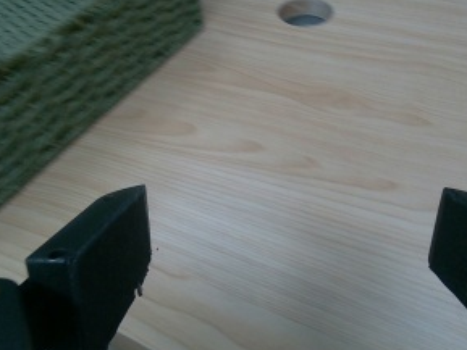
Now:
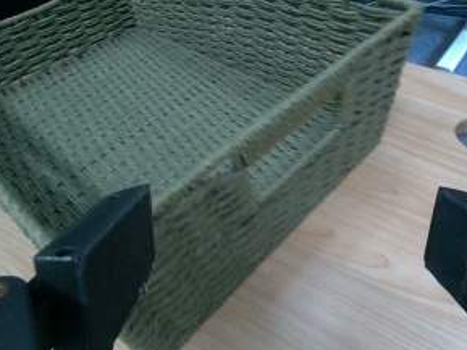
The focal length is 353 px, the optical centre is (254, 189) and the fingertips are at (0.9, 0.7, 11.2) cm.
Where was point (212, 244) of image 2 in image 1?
out of view
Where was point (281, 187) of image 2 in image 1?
[36, 48]
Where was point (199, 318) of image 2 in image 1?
out of view
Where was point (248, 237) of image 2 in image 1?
[13, 107]
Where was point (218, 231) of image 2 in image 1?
out of view
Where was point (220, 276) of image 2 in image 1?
out of view
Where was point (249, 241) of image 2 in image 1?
[19, 112]
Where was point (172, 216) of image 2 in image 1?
out of view
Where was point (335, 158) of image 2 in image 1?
[125, 32]
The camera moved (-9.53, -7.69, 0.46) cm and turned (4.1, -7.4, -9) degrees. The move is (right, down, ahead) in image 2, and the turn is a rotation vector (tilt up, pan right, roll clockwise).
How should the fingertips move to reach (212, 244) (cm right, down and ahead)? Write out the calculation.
Same point in image 1: out of view, so can't triangulate
Estimated depth ≈ 17.9 cm
Right of the camera = (x - centre x) × depth / focal length = (212 - 254) × 17.9 / 353 = -2.1 cm
Down from the camera = (y - centre y) × depth / focal length = (244 - 189) × 17.9 / 353 = 2.8 cm
Offset = (right, down, depth) - fingertips = (-2.1, 2.8, 17.9) - (0.9, 0.7, 11.2) = (-3.0, 2.1, 6.7) cm
Between the fingers? no
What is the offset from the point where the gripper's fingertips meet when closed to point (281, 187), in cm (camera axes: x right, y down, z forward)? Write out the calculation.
Same point in image 1: (36, 48)
Lens distortion: small
With the camera's turn undone = (36, 48) rotated by (-4.1, 7.4, 9) degrees = (119, 58)
Shift in x = 119 - 281 = -162 px
Pixels from centre = 119 - 254 = -135 px
Depth = (focal length × move right - pixels from centre × move ahead) / shift = (353 × (-9.53) - (-135) × 0.46) / (-162) = (-3364.09 - (-62.1)) / (-162) = -3301.99 / (-162) = 20.4 cm
Right of the camera = (x - centre x) × depth / focal length = (281 - 254) × 20.4 / 353 = 1.6 cm
Down from the camera = (y - centre y) × depth / focal length = (187 - 189) × 20.4 / 353 = -0.1 cm
Offset = (right, down, depth) - fingertips = (1.6, -0.1, 20.4) - (0.9, 0.7, 11.2) = (0.7, -0.8, 9.2) cm
Between the fingers? no
